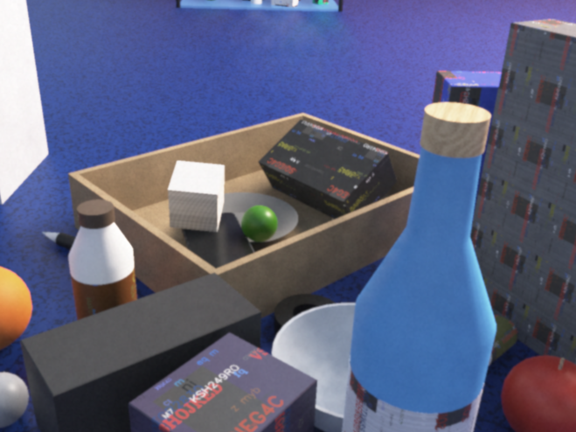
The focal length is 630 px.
**Question:** From the camera, how far is the cube located at (196,196)?
**Answer:** 0.711 meters.

**Question:** i need the depth for the box located at (328,170)
**Answer:** 0.828 meters.

**Question:** Say the depth of the spot at pixel (107,275).
**Answer:** 0.533 meters.

**Question:** Which is the closer of the two, the spot at pixel (63,47) or the spot at pixel (224,341)?
**Answer:** The spot at pixel (224,341).

